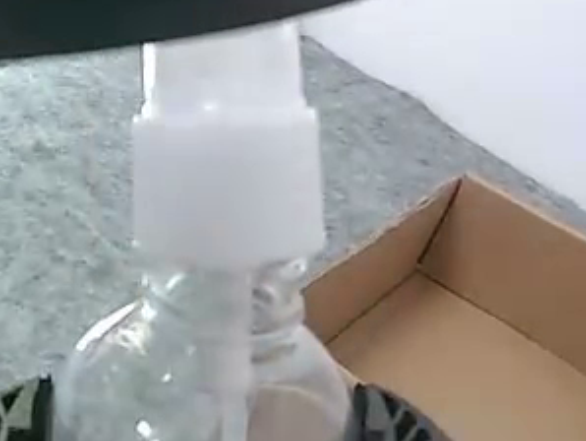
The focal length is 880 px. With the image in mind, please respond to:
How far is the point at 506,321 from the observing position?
39.9 centimetres

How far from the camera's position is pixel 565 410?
1.212 ft

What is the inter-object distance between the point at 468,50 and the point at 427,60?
0.029 m

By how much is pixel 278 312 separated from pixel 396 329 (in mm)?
273

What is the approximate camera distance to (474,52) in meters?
0.568

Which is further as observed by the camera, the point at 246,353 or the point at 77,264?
the point at 77,264

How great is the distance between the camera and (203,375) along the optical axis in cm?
11.3

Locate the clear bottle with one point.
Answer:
(126, 390)

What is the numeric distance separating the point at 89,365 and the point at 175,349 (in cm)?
1.6

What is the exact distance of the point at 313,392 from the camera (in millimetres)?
119

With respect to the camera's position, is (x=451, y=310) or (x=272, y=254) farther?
(x=451, y=310)

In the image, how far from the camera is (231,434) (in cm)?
11.5

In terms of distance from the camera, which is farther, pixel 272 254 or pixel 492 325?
pixel 492 325

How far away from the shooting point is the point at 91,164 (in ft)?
1.312

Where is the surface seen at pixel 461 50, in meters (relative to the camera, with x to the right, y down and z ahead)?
(0.104, -0.106, 0.573)

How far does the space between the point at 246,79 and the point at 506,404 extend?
0.288 m

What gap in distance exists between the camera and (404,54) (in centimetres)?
59.9

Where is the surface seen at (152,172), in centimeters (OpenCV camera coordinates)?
(-1.7, -0.6, 10.4)
